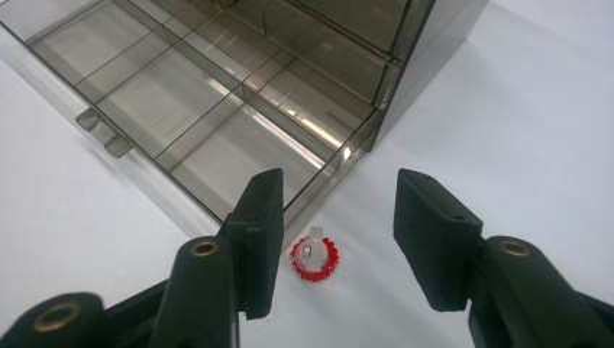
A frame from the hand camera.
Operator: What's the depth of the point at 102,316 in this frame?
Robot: 0.05 m.
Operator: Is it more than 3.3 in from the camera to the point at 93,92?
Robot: Yep.
